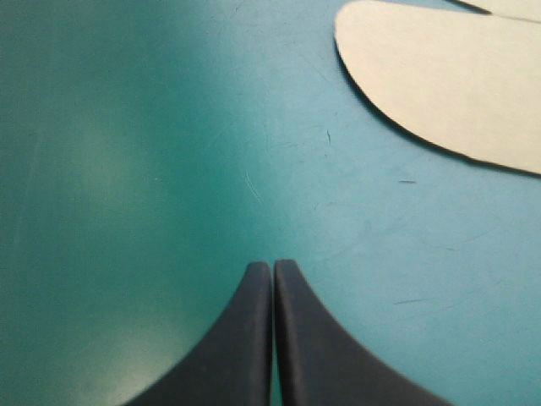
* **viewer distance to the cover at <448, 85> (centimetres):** 25.4
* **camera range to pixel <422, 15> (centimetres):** 27.2
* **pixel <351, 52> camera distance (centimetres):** 27.1
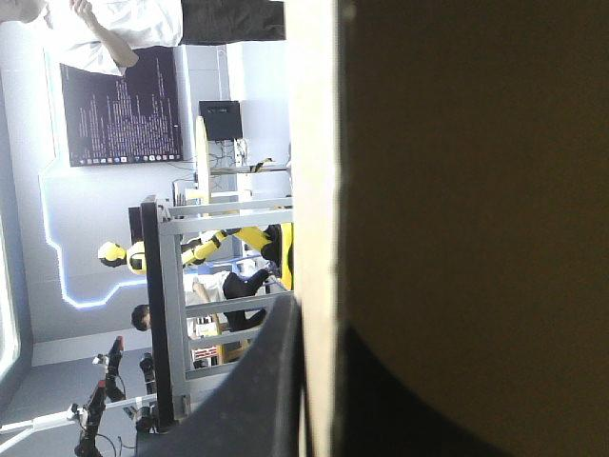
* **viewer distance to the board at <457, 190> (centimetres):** 9.7
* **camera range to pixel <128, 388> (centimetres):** 216.1
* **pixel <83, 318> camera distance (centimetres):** 451.1
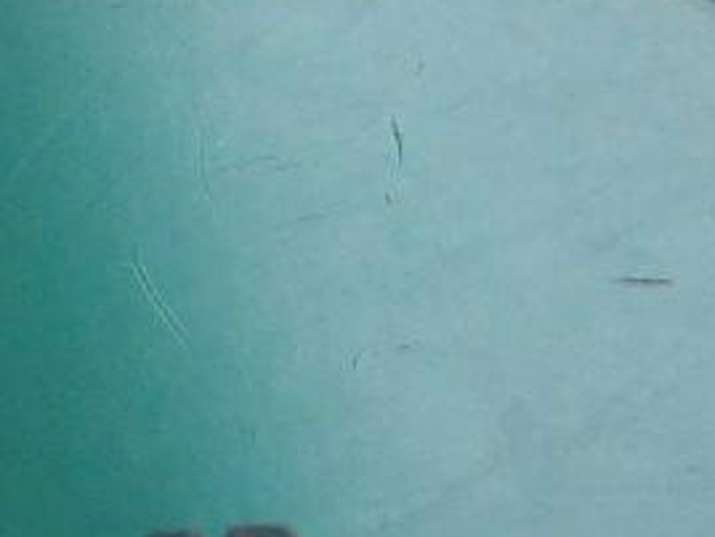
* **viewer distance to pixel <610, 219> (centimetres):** 25.0
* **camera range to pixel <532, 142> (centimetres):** 25.5
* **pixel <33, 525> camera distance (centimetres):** 23.0
